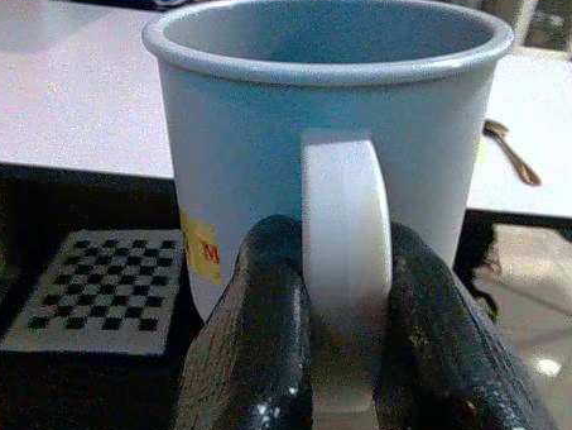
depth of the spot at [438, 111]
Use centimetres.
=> It's roughly 9.6 cm from the lens.
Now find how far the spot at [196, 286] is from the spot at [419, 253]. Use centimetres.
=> It comes to 8.0 cm.
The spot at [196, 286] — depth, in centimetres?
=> Estimated at 14.2 cm.
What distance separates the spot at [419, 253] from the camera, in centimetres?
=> Depth: 7.9 cm.
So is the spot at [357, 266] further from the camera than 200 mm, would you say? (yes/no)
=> no
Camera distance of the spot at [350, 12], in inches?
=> Somewhere near 5.9 in.
